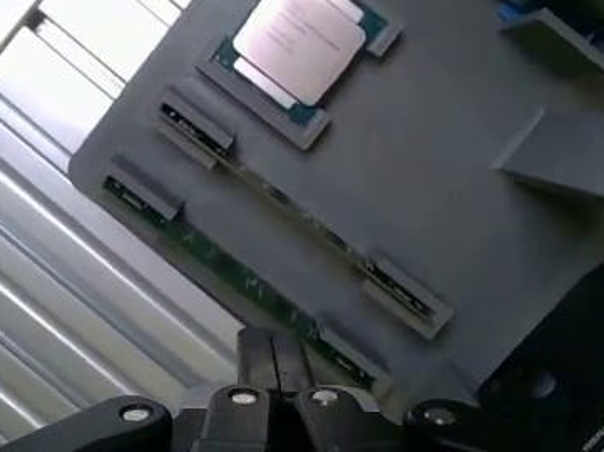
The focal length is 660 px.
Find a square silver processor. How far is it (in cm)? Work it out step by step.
Location: (295, 39)
Edges: (256, 5), (342, 70)
Size in the image = √((342 - 256)² + (70 - 5)²) = 108 px
True size ≈ 4.2 cm
Distance = focal length × true size / size in the image = 660 × 4.2 / 108 = 25.7 cm
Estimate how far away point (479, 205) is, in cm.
27.6
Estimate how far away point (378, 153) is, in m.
0.276
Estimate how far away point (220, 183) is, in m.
0.281
